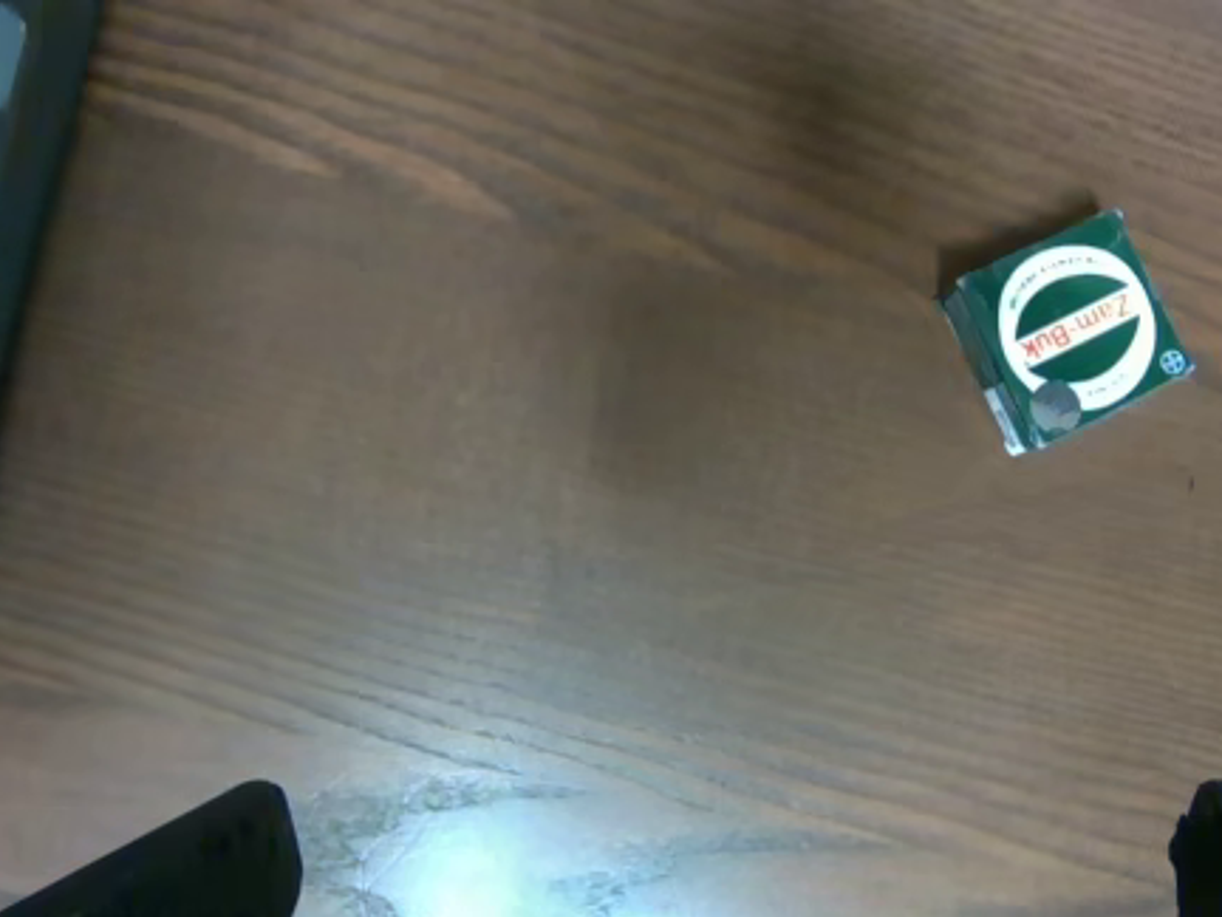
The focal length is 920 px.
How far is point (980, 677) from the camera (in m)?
0.320
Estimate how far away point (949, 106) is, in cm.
33.2
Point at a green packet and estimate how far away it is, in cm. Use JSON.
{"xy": [1056, 315], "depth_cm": 30.6}
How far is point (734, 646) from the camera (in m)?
0.311
